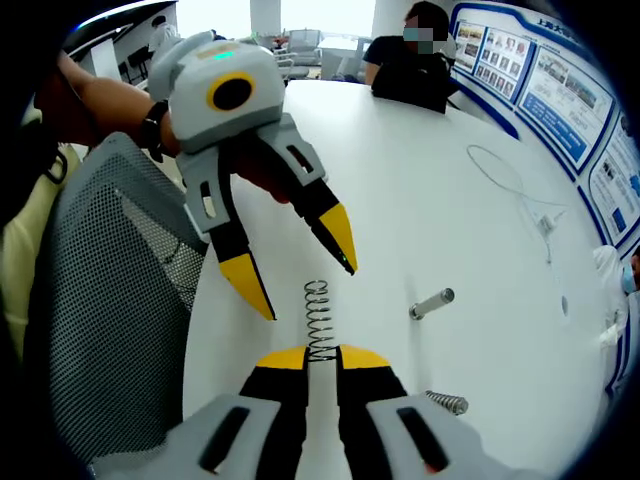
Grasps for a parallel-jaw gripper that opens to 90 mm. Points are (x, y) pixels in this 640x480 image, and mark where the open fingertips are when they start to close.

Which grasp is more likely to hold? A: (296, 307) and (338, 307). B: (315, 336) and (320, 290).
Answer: A

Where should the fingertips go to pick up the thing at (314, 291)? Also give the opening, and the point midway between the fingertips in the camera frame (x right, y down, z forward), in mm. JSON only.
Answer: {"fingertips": [[294, 314], [341, 311]], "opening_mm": 42, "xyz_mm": [-5, 59, 180]}

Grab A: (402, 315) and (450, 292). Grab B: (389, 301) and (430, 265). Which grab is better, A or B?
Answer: A

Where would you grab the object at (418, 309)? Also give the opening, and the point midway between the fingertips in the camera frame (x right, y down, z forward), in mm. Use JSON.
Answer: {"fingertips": [[422, 292], [436, 319]], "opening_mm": 28, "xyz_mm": [91, 51, 160]}

